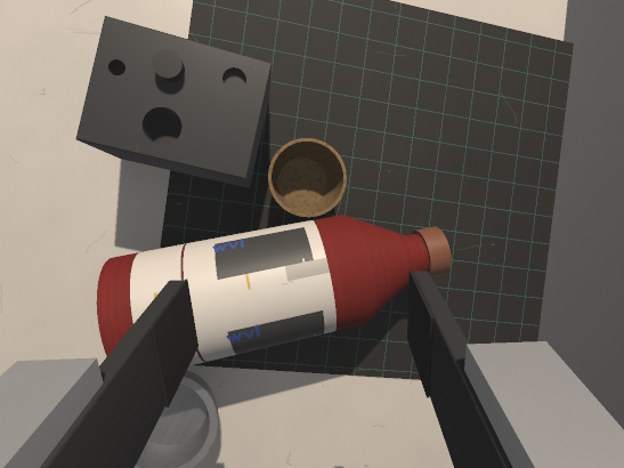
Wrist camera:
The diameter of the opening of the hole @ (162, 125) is 0.7 in.
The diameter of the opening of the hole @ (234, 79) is 0.5 in.
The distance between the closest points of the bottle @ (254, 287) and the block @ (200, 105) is 1.1 in.
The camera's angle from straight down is 8°.
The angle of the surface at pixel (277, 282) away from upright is 79°.
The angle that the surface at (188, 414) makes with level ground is 0°.
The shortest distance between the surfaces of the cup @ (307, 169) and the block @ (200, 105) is 0.4 in.
